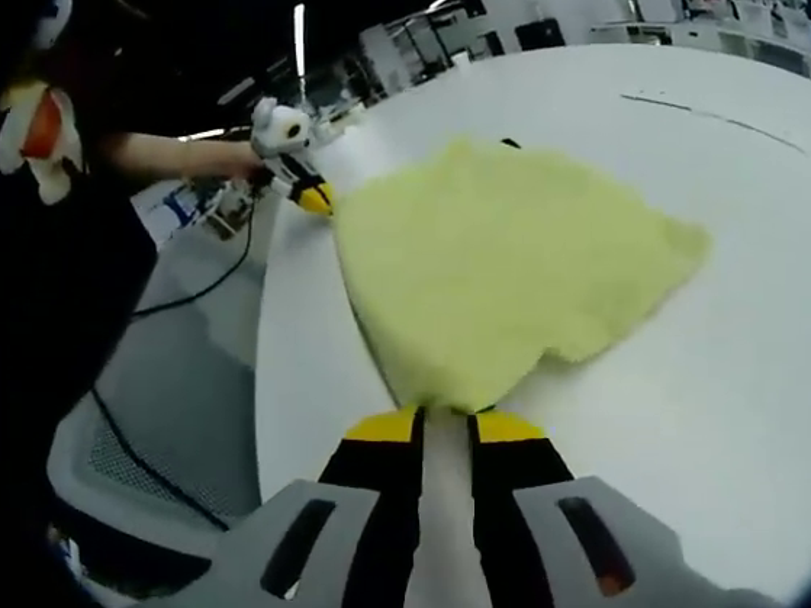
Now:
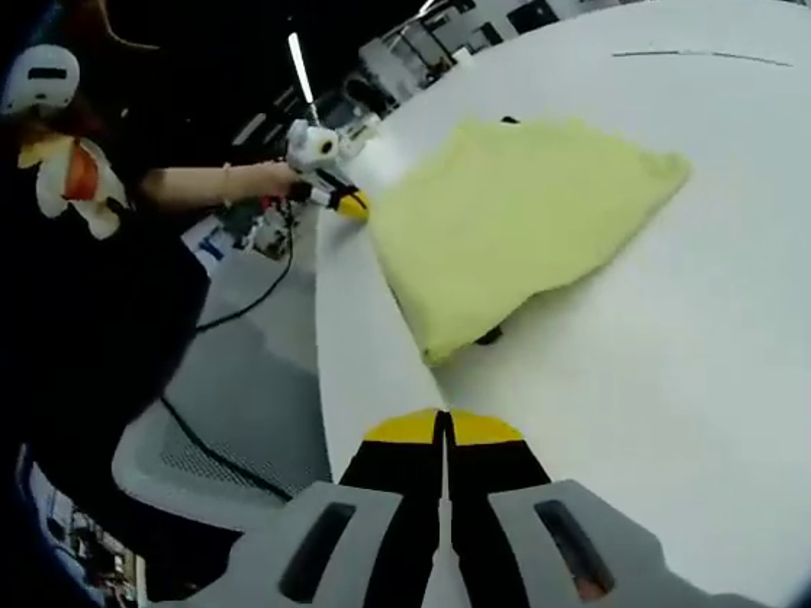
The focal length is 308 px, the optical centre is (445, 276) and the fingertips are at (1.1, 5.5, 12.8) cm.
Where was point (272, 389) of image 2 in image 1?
[211, 389]
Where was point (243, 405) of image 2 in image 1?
[176, 408]
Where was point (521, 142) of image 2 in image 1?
[521, 171]
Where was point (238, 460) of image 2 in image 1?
[168, 474]
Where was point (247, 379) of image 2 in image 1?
[184, 378]
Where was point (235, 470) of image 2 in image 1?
[165, 486]
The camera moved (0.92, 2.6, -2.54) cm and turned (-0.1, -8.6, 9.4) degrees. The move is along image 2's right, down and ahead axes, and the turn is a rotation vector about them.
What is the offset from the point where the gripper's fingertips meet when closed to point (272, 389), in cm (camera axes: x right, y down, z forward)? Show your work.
Match in image 1: (211, 389)
Lens distortion: too large to triangulate
Estimated depth ≈ 26.0 cm
Right of the camera ≈ -17.5 cm
Down from the camera ≈ 11.4 cm
Offset = (right, down, depth) − fingertips = (-17.5, 11.4, 26.0) − (1.1, 5.5, 12.8) = (-18.6, 5.9, 13.2) cm
Between the fingers? no
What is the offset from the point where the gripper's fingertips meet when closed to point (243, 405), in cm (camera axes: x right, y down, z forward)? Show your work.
Match in image 1: (176, 408)
Lens distortion: too large to triangulate
Estimated depth ≈ 22.5 cm
Right of the camera ≈ -19.1 cm
Down from the camera ≈ 12.2 cm
Offset = (right, down, depth) − fingertips = (-19.1, 12.2, 22.5) − (1.1, 5.5, 12.8) = (-20.2, 6.7, 9.7) cm
Between the fingers? no
